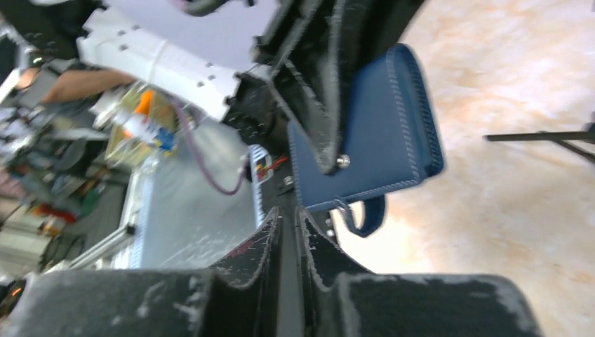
Looking at this shot, are the fingertips on the right side of the black tripod @ (558, 138)? Answer yes or no. No
Tell me: which way should the gripper move sideways to line up with the navy-blue folding leather wallet @ (391, 158), left or right? right
Looking at this image, if the gripper moves 1 cm forward, will the fingertips travel beyond the navy-blue folding leather wallet @ (391, 158)? Answer yes or no. No
Along the gripper's pointing axis, does a displacement of 20 cm bring the fingertips beyond the plane level with the black tripod @ (558, 138)? Answer yes or no. Yes
